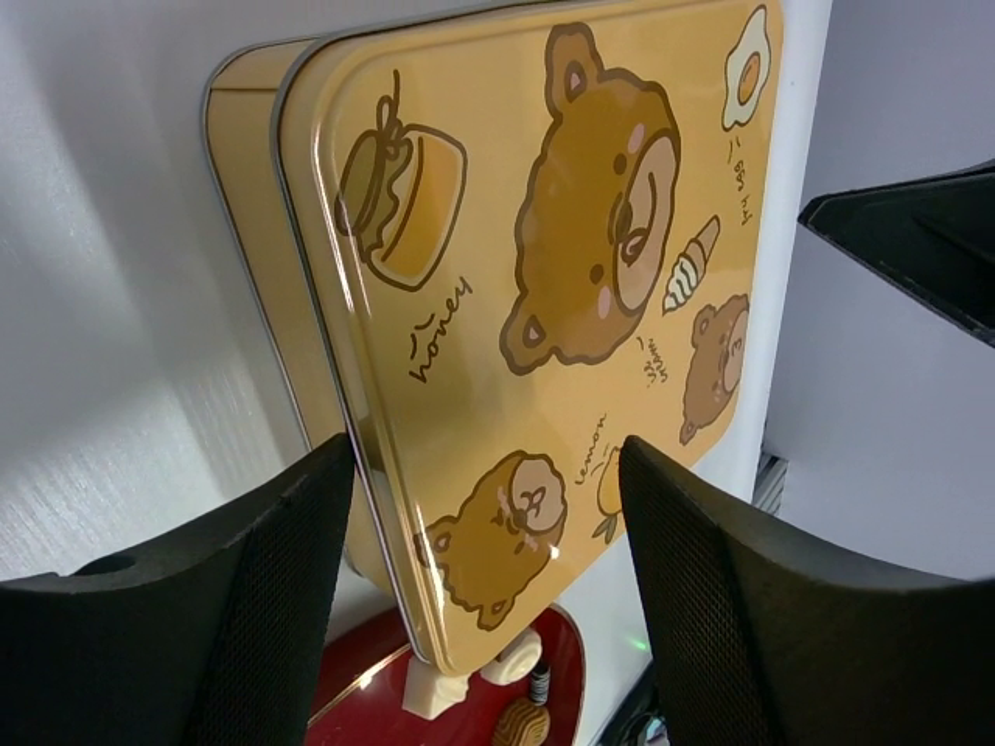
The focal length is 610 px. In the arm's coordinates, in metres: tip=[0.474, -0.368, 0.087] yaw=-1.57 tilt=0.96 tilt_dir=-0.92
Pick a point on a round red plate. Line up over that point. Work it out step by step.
Round red plate: pixel (358, 711)
Going straight down, the gripper lands at: (469, 444)
Offset right in the picture ≈ 0.002 m
Offset up in the picture ≈ -0.142 m
Picture right, in the arm's axes = (cos(yaw), sin(yaw)) = (cos(-1.57), sin(-1.57)) = (0.001, -1.000)
Picture up, in the arm's axes = (-sin(yaw), cos(yaw)) = (1.000, 0.001)
Move = offset right × picture right + offset up × picture up = 0.002 × (0.001, -1.000) + (-0.142) × (1.000, 0.001) = (-0.142, -0.002) m
Target = tip + move = (0.474, -0.368) + (-0.142, -0.002) = (0.332, -0.370) m
Length of the move = √((-0.142)² + (-0.002)²) = 0.142 m
Lined up to begin with (within 0.02 m)? 0.142 ≥ 0.02, so no
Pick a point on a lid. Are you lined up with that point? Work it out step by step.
Lid: pixel (523, 185)
Going straight down, the gripper lands at: (469, 444)
Offset right in the picture ≈ 0.013 m
Offset up in the picture ≈ 0.062 m
Picture right, in the arm's axes = (cos(yaw), sin(yaw)) = (cos(-1.57), sin(-1.57)) = (0.001, -1.000)
Picture up, in the arm's axes = (-sin(yaw), cos(yaw)) = (1.000, 0.001)
Move = offset right × picture right + offset up × picture up = 0.013 × (0.001, -1.000) + 0.062 × (1.000, 0.001) = (0.062, -0.013) m
Target = tip + move = (0.474, -0.368) + (0.062, -0.013) = (0.536, -0.381) m
Length of the move = √(0.062² + (-0.013)²) = 0.063 m
Lined up (within 0.02 m)? 0.063 ≥ 0.02, so no
